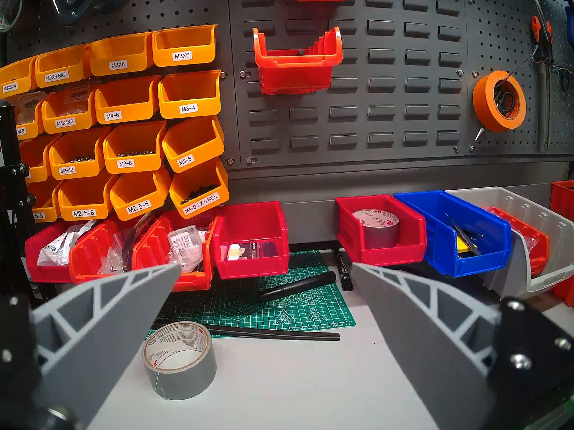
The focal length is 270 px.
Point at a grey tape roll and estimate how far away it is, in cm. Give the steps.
Position in the image: (178, 352)
Endpoints: (172, 322), (186, 398)
Apparent size = sqrt((186 - 172)**2 + (398 - 322)**2) = 77 px
Real size ~ 9.8 cm
Depth = focal length * real size / apparent size = 270 * 9.8 / 77 = 34.4 cm
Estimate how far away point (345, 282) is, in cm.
49.1
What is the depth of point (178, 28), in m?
0.403
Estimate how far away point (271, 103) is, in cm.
46.8
